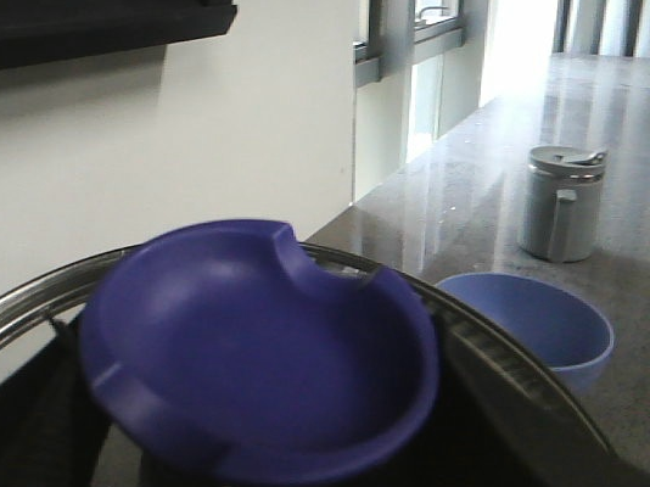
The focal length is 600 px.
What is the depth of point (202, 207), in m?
0.576
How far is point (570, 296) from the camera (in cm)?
53.4
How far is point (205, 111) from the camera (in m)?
0.550
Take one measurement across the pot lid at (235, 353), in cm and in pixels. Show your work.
Actual size ≈ 5.8 cm
Edges: (80, 353), (437, 353)
Size in pixels = 437 - 80 = 357 px
